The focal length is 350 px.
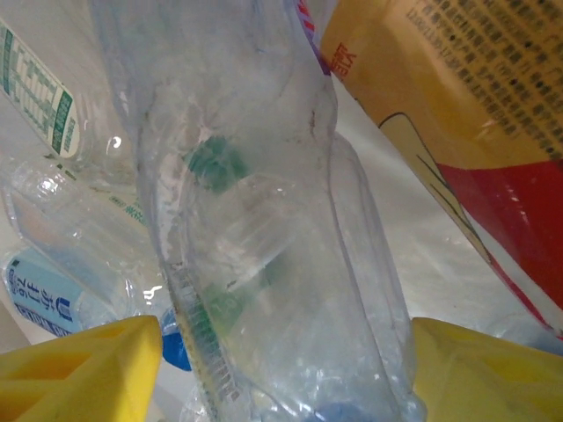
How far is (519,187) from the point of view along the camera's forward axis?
0.06 meters

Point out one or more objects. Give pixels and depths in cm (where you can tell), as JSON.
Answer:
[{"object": "orange-and-red label", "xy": [474, 105], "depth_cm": 5.6}, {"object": "crumpled clear bottle", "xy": [264, 246]}]

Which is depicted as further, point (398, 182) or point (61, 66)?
point (398, 182)

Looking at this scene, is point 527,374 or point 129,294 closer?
point 527,374

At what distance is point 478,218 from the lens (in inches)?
2.65

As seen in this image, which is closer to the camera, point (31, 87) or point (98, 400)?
point (98, 400)

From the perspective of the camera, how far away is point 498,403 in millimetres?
57

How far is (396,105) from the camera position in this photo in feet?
0.22

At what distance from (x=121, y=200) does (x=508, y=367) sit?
0.476 ft

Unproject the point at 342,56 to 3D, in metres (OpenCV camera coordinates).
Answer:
(0.013, -0.032, 0.071)

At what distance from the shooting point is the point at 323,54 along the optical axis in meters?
0.08

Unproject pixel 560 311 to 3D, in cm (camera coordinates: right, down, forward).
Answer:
(5.1, 1.8, 6.2)

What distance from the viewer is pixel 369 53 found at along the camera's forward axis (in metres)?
0.07

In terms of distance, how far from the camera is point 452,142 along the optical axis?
61mm

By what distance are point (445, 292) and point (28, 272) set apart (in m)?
0.23

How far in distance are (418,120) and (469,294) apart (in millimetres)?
92

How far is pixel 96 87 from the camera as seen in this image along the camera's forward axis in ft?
0.34

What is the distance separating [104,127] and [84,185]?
5.6cm
